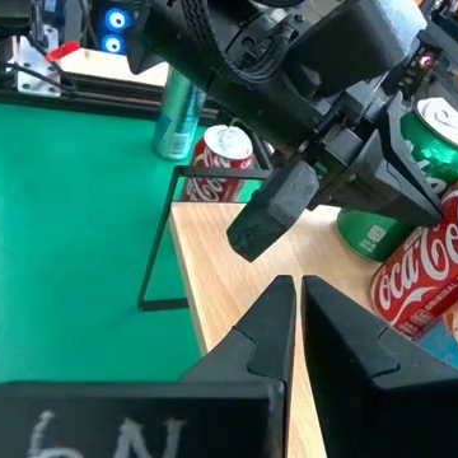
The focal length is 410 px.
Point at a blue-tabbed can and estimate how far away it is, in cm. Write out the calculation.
Position in the image: (182, 101)
Edges: (161, 111), (197, 121)
Apparent span = sqrt((197 - 161)^2 + (121 - 111)^2) = 37 px
Actual span: about 4.8 cm
Distance = focal length * actual span / apparent span = 410 * 4.8 / 37 = 53.2 cm
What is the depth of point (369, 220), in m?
0.32
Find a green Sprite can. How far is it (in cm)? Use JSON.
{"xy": [448, 139], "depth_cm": 26.6}
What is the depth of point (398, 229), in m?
0.31
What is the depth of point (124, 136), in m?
0.57
